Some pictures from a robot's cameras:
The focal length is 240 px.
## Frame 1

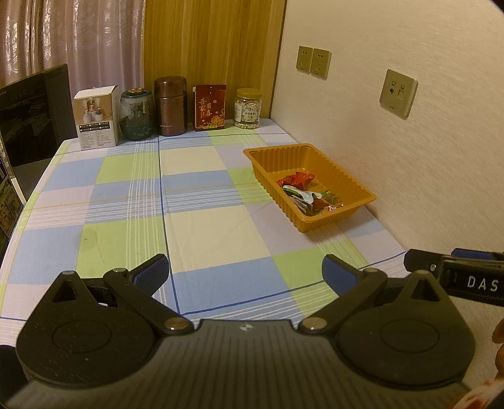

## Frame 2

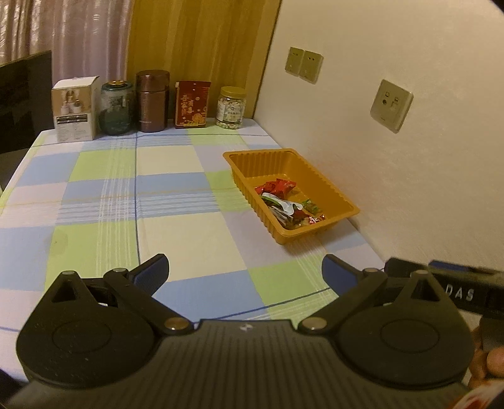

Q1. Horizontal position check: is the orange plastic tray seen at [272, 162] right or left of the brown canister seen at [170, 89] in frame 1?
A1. right

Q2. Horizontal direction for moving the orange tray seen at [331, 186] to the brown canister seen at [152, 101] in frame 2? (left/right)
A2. left

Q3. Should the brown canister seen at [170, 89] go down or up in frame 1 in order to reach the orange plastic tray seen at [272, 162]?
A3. down

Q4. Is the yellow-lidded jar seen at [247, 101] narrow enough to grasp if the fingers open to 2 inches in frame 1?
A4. nope

